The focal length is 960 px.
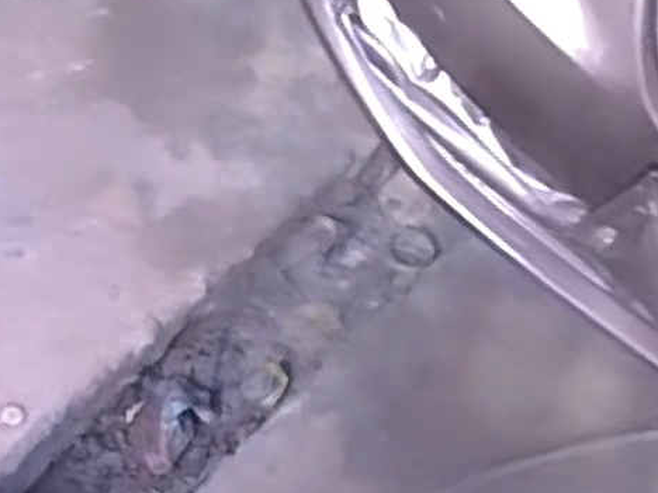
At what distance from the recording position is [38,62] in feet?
5.246

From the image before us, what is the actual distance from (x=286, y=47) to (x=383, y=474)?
771mm

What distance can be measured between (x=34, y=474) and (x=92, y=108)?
625 millimetres

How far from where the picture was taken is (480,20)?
1.388m

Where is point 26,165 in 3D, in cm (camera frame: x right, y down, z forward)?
(-49.4, -13.6, 153.2)

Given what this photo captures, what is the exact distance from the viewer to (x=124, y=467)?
1.526 m

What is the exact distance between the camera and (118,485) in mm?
1517

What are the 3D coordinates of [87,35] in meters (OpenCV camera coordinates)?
(-0.417, -0.365, 1.651)

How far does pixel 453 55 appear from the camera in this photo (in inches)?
55.11

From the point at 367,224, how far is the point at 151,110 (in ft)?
1.472

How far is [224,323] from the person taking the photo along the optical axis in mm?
1685

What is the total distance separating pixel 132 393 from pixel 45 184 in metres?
0.380

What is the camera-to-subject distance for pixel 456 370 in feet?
5.308

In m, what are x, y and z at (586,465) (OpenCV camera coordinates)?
(0.361, 0.319, 1.466)

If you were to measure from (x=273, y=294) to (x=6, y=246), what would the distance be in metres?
0.506

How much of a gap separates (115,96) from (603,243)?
884 millimetres

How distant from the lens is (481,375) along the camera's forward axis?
1.604 metres

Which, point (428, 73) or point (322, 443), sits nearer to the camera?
point (428, 73)

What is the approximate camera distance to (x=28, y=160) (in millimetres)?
1551
